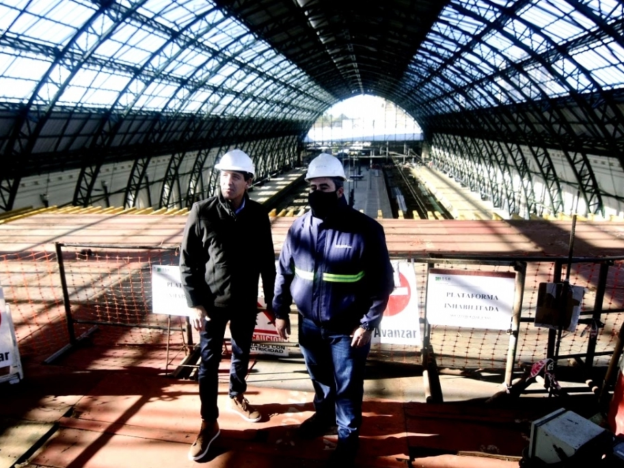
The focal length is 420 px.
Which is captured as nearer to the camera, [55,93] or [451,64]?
[55,93]

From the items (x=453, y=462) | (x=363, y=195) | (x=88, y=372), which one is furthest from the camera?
(x=363, y=195)

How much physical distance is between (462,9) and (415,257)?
48.9 feet

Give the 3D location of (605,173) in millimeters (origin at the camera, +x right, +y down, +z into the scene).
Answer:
(15047, -3129, 22407)

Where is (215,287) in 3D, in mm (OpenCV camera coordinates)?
(-702, 387, 3052)

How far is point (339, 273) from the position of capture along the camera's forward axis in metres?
2.85

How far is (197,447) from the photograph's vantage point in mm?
2956

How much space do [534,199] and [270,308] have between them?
105 ft

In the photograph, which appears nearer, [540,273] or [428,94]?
[540,273]

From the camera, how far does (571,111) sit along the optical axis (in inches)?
857

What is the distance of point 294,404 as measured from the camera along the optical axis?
3.60 meters

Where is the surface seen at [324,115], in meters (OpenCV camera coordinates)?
(2.16, -20.26, 72.71)

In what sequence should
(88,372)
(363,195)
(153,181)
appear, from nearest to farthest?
(88,372), (153,181), (363,195)

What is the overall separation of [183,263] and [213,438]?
4.21 ft

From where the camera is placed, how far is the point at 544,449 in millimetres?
2493

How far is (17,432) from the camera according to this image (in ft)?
10.4

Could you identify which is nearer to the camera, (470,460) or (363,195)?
(470,460)

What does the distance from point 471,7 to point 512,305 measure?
53.9 feet

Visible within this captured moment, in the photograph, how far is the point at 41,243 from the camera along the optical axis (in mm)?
7446

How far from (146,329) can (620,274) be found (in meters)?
6.13

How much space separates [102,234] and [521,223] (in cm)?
795

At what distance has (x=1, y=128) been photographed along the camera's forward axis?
1645cm

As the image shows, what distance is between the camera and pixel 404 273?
3.90 metres
